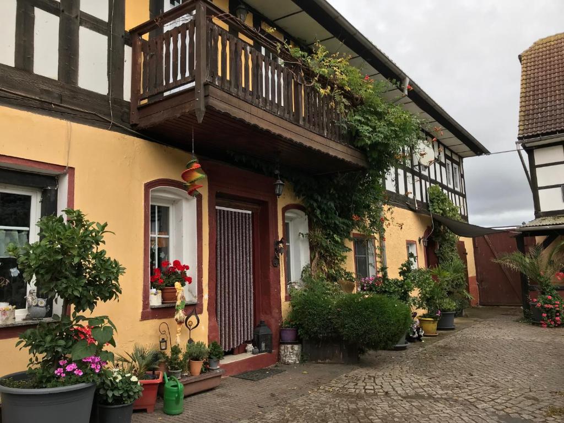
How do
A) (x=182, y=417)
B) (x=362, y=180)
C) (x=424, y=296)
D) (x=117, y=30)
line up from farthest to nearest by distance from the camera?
1. (x=424, y=296)
2. (x=362, y=180)
3. (x=117, y=30)
4. (x=182, y=417)

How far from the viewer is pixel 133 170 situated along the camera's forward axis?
5398 mm

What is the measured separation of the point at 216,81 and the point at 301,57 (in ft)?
8.26

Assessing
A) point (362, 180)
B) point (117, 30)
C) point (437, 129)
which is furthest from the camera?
point (437, 129)

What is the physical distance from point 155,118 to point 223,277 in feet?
9.01

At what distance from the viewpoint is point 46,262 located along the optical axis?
361cm

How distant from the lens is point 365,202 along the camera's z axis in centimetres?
917

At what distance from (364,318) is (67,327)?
14.1ft

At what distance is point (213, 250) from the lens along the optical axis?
253 inches

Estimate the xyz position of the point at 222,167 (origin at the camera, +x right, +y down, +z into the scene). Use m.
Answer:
(-0.90, -0.66, 6.71)

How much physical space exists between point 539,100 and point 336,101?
982cm

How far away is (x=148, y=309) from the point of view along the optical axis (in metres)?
5.36

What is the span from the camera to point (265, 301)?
295 inches

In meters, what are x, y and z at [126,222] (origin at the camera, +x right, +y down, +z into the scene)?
(-1.84, 0.13, 5.25)

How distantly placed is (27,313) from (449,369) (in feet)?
19.0

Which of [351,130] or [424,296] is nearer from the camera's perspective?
[351,130]

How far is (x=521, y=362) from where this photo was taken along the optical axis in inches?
281

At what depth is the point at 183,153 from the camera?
612cm

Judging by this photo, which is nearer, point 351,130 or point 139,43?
point 139,43

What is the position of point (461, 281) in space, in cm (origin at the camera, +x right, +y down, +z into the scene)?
(560, 219, 1382)

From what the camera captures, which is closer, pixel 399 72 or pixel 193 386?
pixel 193 386

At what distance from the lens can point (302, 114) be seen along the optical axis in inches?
261

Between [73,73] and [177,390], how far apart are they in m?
3.69
